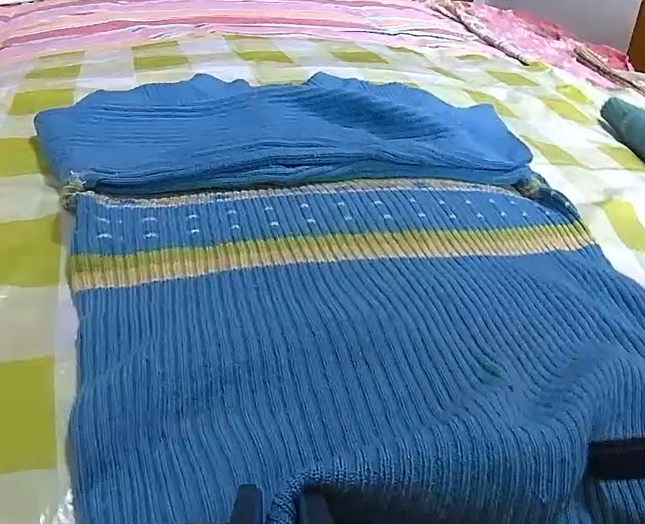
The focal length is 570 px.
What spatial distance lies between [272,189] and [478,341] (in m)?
0.154

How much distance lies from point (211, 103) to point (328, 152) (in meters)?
0.095

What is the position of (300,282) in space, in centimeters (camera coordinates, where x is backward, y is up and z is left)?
(-27.2, -1.0, 1.1)

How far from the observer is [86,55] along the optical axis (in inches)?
23.13

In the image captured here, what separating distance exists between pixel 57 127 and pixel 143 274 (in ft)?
0.512

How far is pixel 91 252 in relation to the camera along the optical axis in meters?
0.270

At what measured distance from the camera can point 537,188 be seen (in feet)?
1.312

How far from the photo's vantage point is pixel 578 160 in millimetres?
506

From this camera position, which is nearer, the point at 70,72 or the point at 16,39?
the point at 70,72

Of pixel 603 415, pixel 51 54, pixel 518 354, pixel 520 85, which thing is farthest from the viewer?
pixel 520 85

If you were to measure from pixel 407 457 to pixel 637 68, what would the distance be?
6.318 feet

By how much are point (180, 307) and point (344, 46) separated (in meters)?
0.537

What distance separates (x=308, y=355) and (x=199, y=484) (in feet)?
0.248

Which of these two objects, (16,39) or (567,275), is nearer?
(567,275)

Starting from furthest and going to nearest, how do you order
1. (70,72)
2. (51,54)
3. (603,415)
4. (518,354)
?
(51,54), (70,72), (518,354), (603,415)

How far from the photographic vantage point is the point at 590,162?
0.509 metres

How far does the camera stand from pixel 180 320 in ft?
0.774

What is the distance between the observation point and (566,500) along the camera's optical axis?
184mm

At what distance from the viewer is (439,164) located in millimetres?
384

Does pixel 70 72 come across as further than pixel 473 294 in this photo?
Yes

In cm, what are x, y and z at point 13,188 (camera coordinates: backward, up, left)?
(-31.3, 5.3, 19.0)

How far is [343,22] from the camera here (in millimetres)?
869

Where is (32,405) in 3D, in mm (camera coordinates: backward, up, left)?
(-195, -53, 114)
